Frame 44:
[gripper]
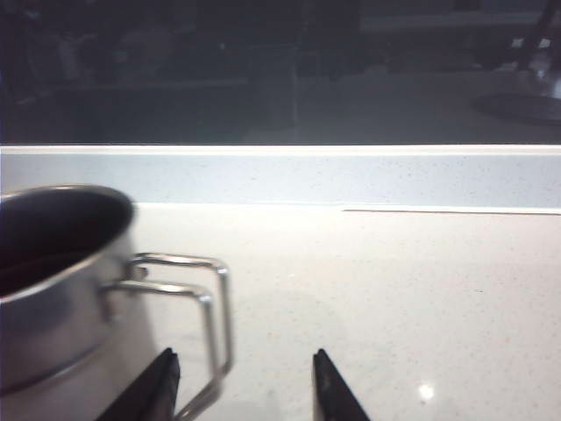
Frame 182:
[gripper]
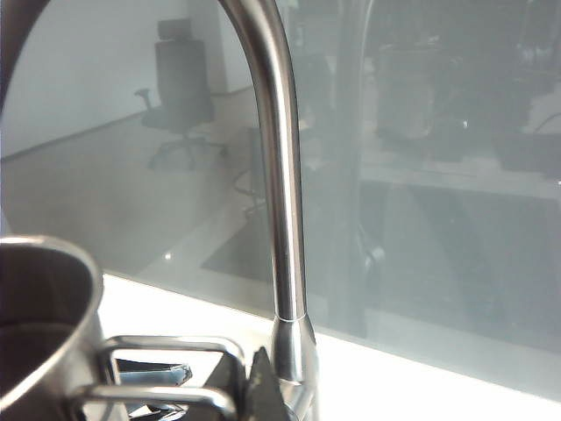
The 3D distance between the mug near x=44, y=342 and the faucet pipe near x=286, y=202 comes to sixteen centimetres.
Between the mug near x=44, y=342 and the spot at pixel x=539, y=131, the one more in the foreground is the mug near x=44, y=342.
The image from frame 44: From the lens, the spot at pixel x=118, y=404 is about eight centimetres away.
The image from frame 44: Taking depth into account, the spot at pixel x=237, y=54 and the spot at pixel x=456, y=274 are twenty-four centimetres apart.
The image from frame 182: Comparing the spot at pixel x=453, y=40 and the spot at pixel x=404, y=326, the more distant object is the spot at pixel x=404, y=326.
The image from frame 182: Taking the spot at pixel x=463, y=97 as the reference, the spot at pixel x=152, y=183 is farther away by fourteen centimetres.
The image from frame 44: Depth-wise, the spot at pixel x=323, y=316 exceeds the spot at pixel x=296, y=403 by five centimetres.
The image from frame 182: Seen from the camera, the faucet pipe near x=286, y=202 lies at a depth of twenty-five centimetres.
